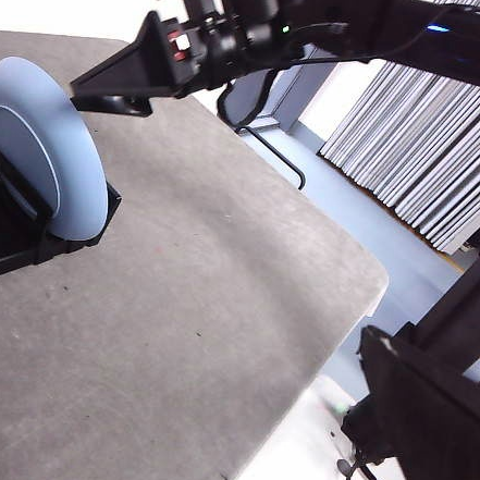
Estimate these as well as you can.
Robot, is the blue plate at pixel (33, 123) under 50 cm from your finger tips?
Yep.

